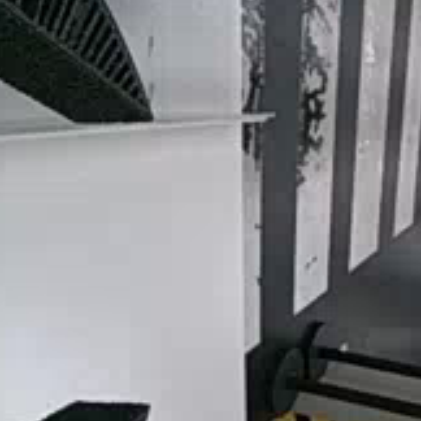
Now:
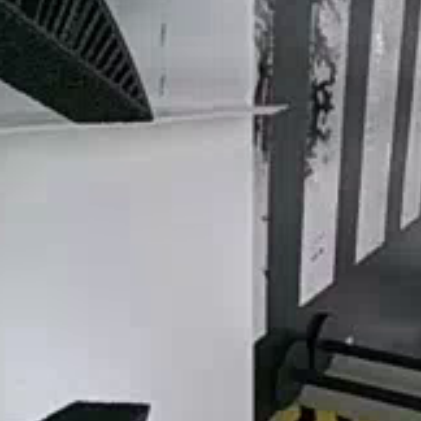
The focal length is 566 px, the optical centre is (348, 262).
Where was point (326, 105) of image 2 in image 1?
[317, 113]
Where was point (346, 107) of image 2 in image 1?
[338, 115]
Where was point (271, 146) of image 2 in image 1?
[263, 154]
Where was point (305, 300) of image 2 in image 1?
[299, 308]
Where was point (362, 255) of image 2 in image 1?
[356, 263]
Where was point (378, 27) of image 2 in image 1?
[368, 37]
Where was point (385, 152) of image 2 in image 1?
[378, 159]
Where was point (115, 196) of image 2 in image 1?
[108, 202]
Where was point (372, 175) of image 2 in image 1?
[365, 183]
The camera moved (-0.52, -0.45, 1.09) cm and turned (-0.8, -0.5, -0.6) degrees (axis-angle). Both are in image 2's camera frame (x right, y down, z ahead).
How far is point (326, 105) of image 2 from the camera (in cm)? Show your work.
Same point in image 1: (317, 113)
Lens distortion: small
Without the rotation = (317, 113) rotated by (0.8, 0.5, 0.6) degrees = (323, 104)
Parallax in x = 323 - 326 = -3 px, too small to triangulate
Depth by eye: about 254.5 cm
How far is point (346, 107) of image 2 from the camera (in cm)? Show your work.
Same point in image 1: (338, 115)
Lens distortion: small
Without the rotation = (338, 115) rotated by (0.8, 0.5, 0.6) degrees = (344, 106)
Parallax in x = 344 - 346 = -2 px, too small to triangulate
Depth by eye: about 278.9 cm
